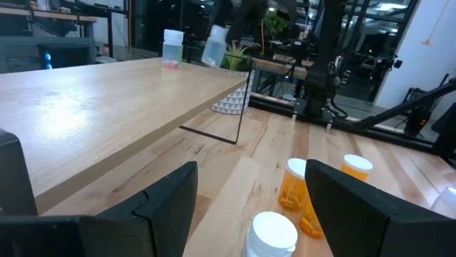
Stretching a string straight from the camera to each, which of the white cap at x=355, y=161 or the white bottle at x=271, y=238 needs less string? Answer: the white bottle
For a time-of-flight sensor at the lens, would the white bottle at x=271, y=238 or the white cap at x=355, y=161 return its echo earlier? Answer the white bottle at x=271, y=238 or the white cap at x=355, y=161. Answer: the white bottle
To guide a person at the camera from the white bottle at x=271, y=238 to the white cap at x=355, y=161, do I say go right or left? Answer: right
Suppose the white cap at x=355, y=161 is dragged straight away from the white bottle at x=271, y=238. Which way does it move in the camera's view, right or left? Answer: right
